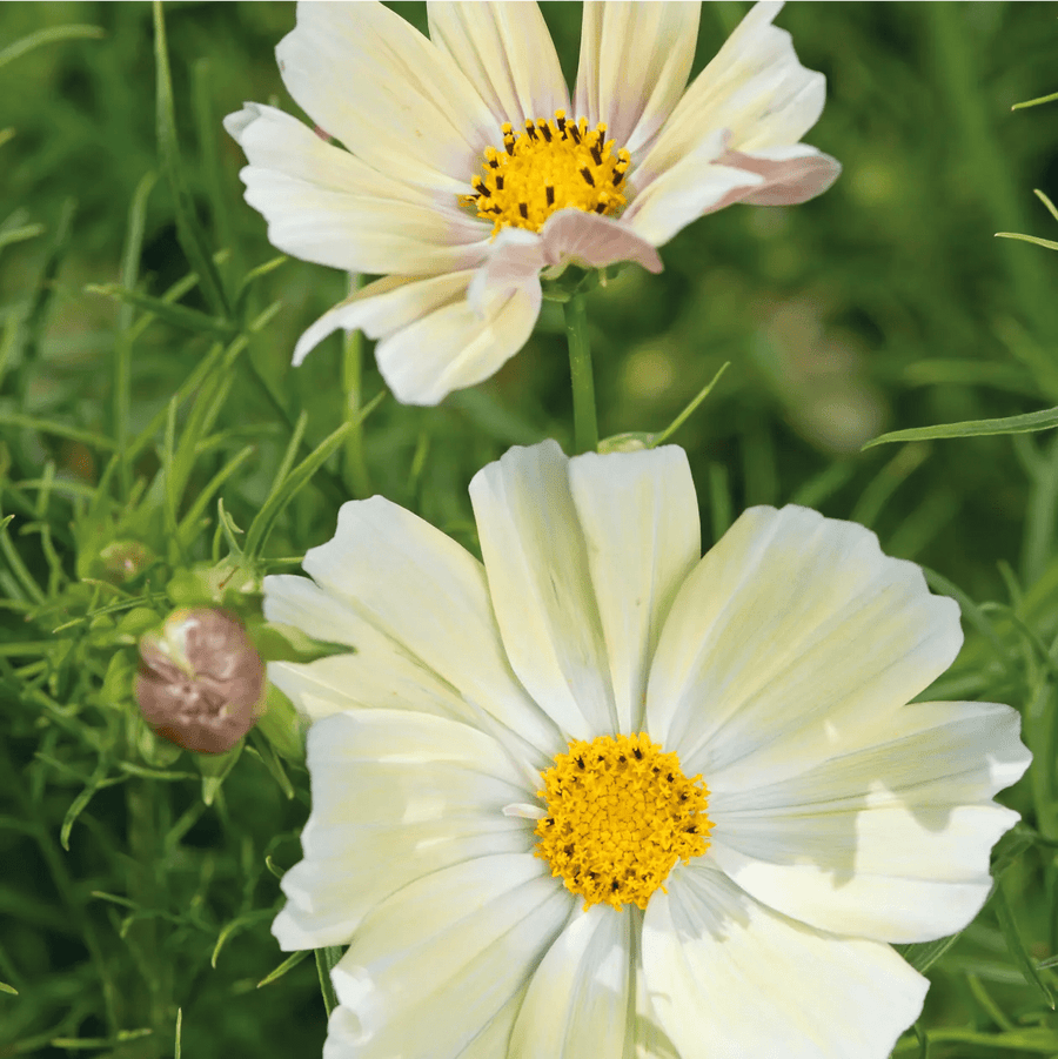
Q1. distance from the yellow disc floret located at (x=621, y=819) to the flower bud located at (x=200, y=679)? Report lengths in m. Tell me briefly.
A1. 0.043 m

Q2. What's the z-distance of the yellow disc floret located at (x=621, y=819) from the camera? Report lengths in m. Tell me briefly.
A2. Somewhere near 0.181 m.

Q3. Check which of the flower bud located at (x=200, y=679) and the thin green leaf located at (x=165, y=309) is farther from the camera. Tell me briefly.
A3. Probably the thin green leaf.

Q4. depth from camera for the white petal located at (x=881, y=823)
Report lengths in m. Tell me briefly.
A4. I'd estimate 0.178 m.

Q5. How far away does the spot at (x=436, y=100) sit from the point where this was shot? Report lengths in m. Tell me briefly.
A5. 0.185 m, roughly.

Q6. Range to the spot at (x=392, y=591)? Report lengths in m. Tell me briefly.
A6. 0.177 m.

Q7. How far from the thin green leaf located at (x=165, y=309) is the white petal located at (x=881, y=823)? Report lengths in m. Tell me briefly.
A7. Looks like 0.087 m.

